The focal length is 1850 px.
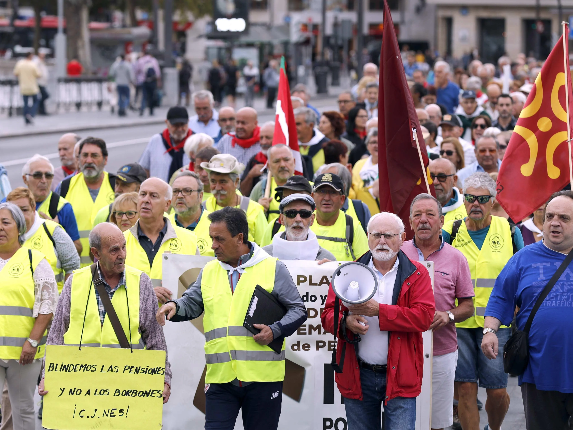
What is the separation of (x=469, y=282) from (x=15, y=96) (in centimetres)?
4993

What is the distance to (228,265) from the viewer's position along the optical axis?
11.3 meters

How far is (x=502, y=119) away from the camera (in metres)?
27.2

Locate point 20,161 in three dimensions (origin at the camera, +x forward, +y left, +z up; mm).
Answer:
(39816, 5734, 1155)

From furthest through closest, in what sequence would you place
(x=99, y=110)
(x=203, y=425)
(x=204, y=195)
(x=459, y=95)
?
(x=99, y=110), (x=459, y=95), (x=204, y=195), (x=203, y=425)

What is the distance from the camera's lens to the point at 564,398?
10.9 meters

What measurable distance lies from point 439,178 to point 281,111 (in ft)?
11.9

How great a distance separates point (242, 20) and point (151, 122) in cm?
2231

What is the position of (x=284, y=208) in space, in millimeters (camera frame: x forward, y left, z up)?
(12938, 14, 42)

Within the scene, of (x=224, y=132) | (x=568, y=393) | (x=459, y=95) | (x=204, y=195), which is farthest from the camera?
(x=459, y=95)

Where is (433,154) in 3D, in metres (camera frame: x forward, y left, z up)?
(19.35, -1.54, 0.63)

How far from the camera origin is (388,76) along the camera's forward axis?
1502 cm

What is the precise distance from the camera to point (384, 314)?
35.5ft

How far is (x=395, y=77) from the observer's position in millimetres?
14916

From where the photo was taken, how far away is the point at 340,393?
12.8 m

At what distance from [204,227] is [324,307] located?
2.85 m

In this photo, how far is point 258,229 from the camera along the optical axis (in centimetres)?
1512

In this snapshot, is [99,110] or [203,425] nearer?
[203,425]

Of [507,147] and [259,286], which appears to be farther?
[507,147]

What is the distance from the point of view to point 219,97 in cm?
7260

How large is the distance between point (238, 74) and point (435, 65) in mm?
34777

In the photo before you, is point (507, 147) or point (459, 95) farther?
point (459, 95)

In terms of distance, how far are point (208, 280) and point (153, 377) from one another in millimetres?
736
